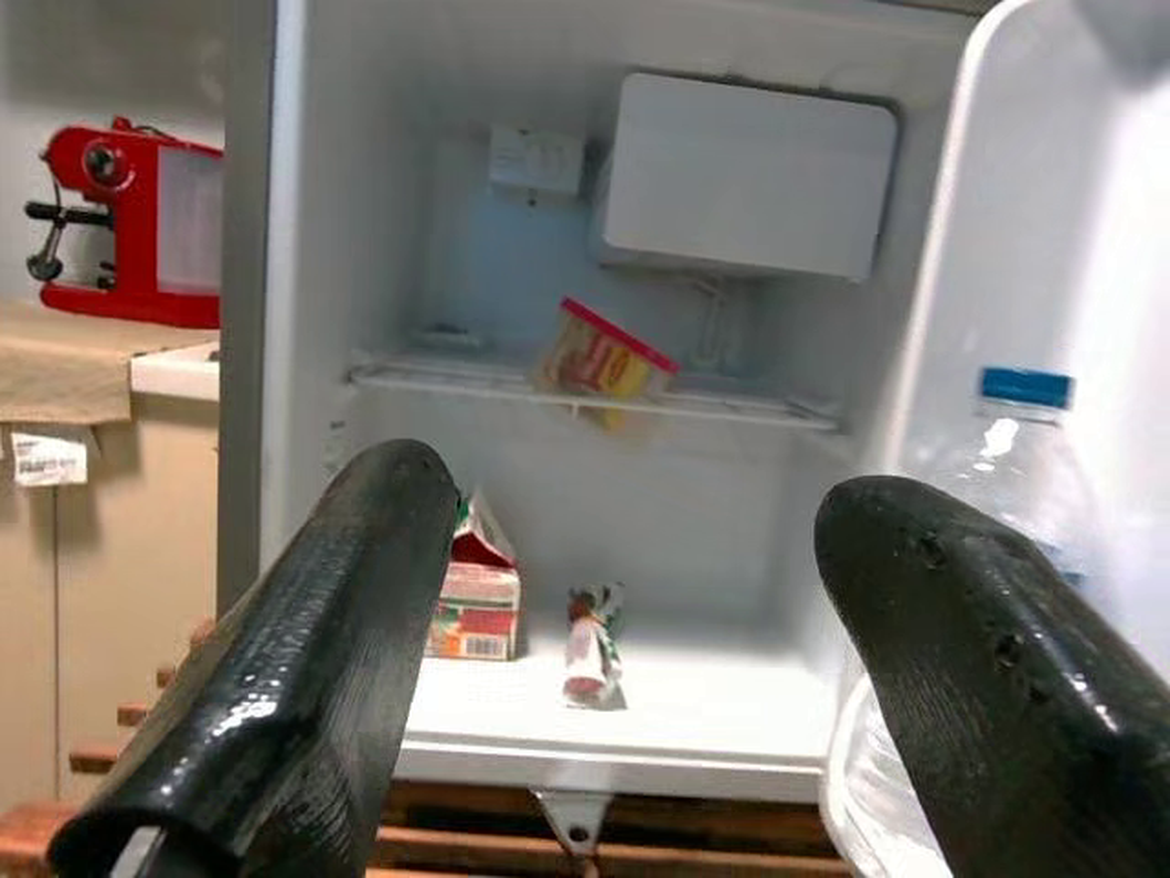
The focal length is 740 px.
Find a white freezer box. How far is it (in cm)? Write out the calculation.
Pixel: (739, 176)
Edge pixels: (606, 164), (885, 202)
Apparent size = sqrt((885 - 606)^2 + (202 - 164)^2) = 282 px
Actual size ≈ 17.3 cm
Distance from the camera = focal length * actual size / apparent size = 740 * 17.3 / 282 = 45.4 cm
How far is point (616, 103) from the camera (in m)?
0.474
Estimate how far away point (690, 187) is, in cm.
44.5
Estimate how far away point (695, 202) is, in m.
0.447
